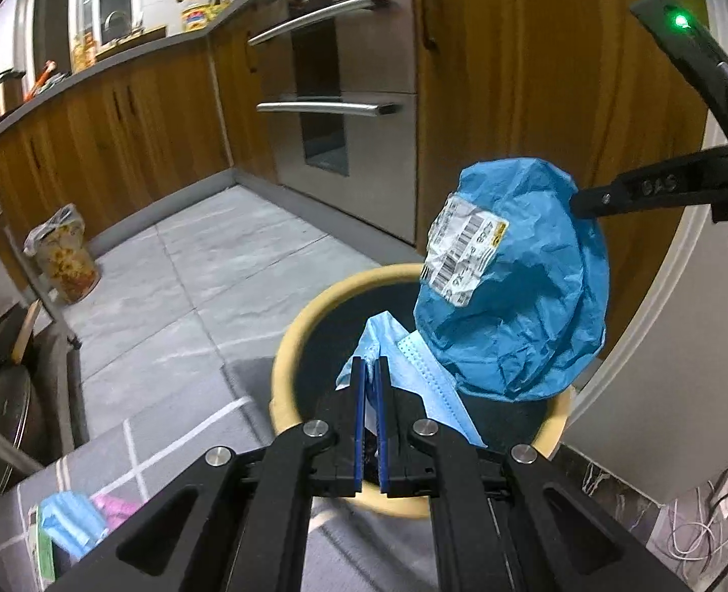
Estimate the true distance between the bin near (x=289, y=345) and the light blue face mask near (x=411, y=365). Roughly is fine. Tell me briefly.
Straight line: 17 centimetres.

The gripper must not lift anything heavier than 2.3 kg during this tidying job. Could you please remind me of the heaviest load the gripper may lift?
2.3 kg

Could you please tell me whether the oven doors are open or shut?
They are shut.

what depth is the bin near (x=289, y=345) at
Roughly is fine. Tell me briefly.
27 centimetres from the camera.

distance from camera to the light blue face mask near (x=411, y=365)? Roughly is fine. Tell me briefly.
13 centimetres from the camera.

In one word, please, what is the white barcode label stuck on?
Bag

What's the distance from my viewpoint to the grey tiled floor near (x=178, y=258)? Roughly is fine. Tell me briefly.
Somewhere near 91 centimetres.

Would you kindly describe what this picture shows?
In a kitchen with wooden cabinets and a grey floor, a black gripper at the right is by a crumpled blue bag over a round bin with a yellowish rim, with a light blue face mask in front of another gripper's jaws.

